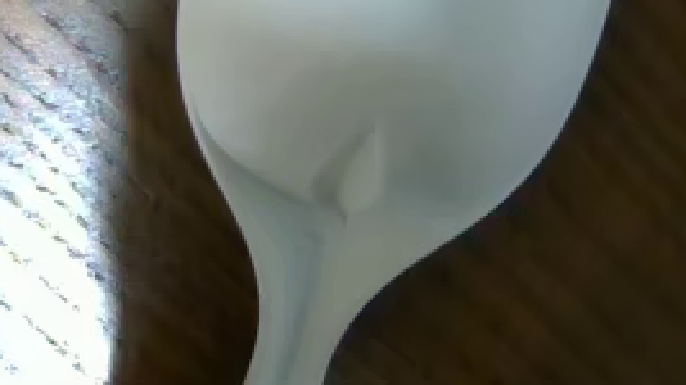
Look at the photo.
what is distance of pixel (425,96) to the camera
Around 8.1 cm
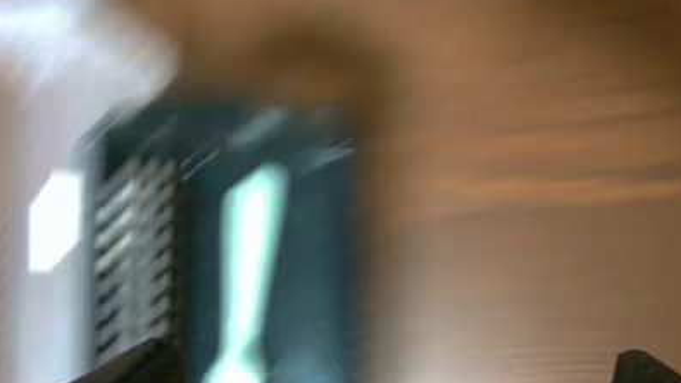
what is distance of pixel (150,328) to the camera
Around 34.1 cm
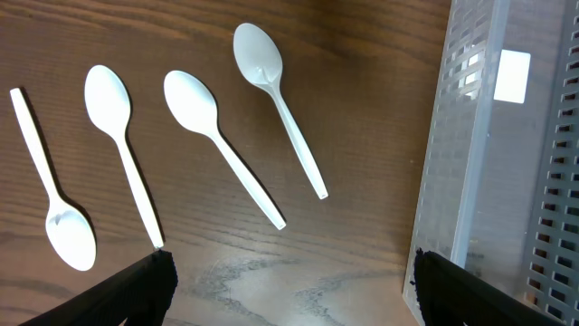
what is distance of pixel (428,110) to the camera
Around 26.2 cm
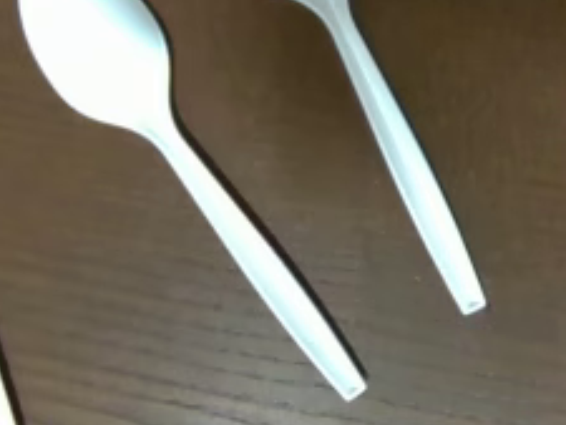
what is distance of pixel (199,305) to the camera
Around 26.0 cm
